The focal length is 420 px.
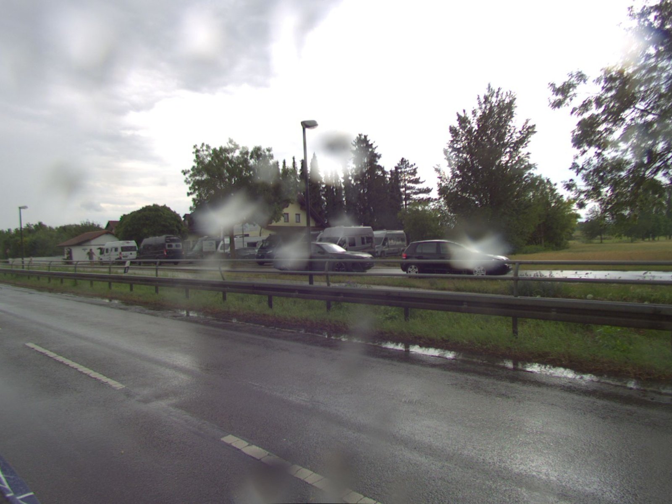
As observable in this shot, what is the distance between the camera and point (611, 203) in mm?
20135

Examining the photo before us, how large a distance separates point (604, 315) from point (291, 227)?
160 ft

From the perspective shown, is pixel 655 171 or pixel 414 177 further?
pixel 414 177

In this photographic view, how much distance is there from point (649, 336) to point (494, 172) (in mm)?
26172

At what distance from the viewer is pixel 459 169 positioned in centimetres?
3360

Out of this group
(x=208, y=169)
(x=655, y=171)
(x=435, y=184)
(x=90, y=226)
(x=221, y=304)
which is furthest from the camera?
(x=90, y=226)

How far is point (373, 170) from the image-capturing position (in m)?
61.1

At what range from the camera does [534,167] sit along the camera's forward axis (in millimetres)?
31165

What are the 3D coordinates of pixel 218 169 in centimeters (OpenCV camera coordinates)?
(-907, -616, 3213)

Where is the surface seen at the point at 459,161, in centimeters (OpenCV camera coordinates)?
(987, -707, 3387)

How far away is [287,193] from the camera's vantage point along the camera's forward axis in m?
34.3

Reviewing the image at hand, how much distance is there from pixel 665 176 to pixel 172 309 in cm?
2204

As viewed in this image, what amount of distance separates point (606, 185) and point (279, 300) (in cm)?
1644

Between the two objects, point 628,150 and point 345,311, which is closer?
point 345,311

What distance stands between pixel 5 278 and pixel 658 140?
36.1 m

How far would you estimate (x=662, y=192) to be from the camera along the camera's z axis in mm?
18200

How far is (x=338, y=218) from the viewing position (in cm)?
6247

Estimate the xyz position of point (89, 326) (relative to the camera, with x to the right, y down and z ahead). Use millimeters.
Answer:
(-5351, 1573, 8928)

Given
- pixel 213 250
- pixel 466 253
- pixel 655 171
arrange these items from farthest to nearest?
pixel 213 250 > pixel 655 171 > pixel 466 253

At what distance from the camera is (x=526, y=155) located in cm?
3411

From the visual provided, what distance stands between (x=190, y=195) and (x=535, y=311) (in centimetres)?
3297

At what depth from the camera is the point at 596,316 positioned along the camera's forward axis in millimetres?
5843

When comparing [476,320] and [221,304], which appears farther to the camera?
[221,304]
